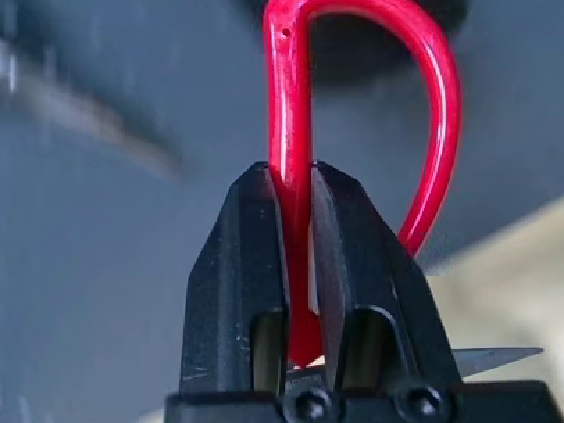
- What's the depth to the spot at (127, 208), in inches?
- Roughly 10.4in.
- What's the camera depth reading for the spot at (372, 264), in inches?
- Depth: 3.6in.
- the camera and the spot at (38, 397) less than 5in apart? Yes or no?
- no
- The spot at (149, 58) is how far from the spot at (241, 264), in inches?
- approx 6.2in
- Please tell me the depth of the spot at (534, 319) as seen from the camera. (in inches)
- Estimated at 12.3in.
